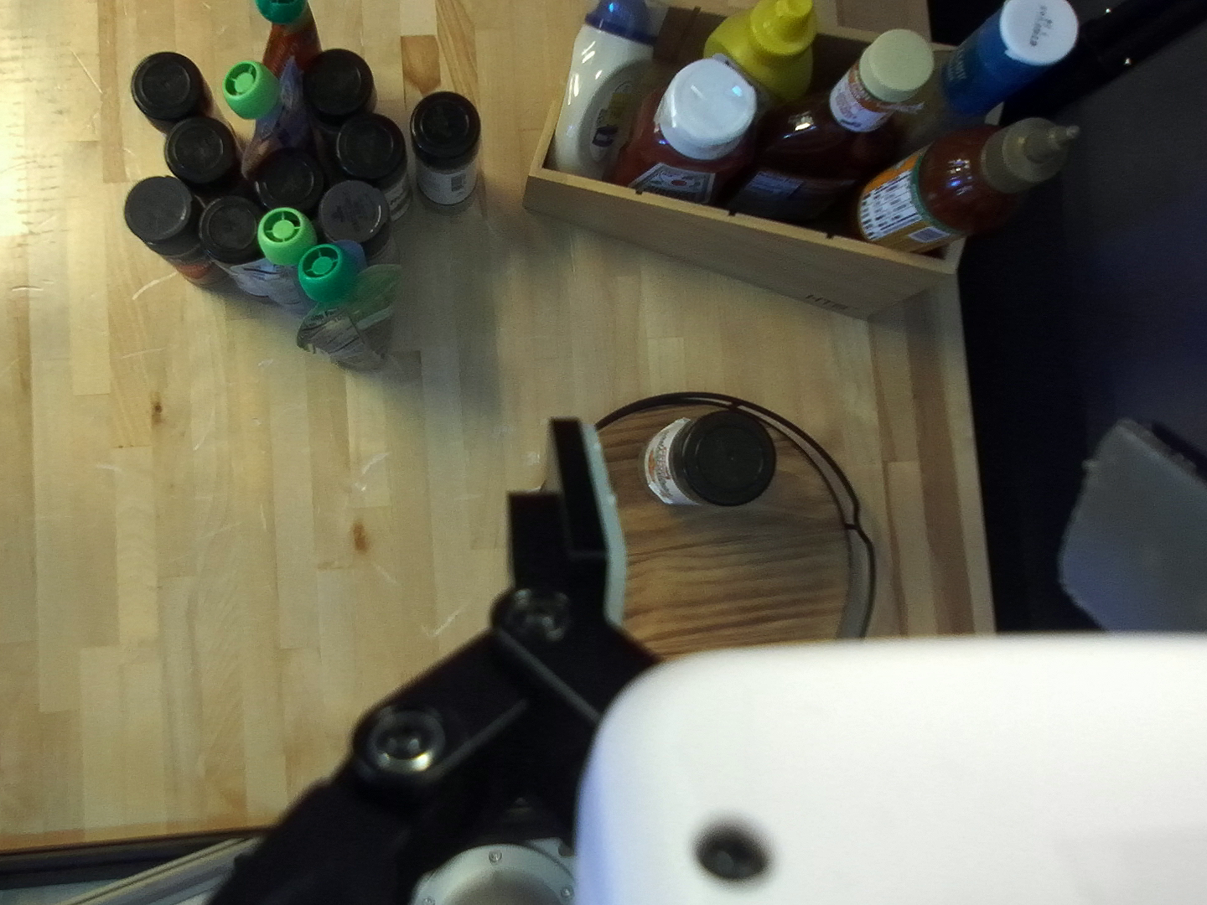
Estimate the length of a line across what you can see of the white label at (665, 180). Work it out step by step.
True size ≈ 4.9 cm
Opposite edges: (639, 176), (713, 189)
Size in pixels = √((713 − 639)² + (189 − 176)²) = 75 px
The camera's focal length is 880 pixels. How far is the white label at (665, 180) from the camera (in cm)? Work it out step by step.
Distance from the camera = focal length × true size ÷ size in pixels = 880 × 4.9 ÷ 75 = 57.5 cm
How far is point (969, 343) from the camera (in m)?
0.894
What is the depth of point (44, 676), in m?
0.622
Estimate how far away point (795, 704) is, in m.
0.075
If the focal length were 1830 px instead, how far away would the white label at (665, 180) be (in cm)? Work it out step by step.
Distance from the camera = focal length × true size ÷ size in pixels = 1830 × 4.9 ÷ 75 = 119.6 cm
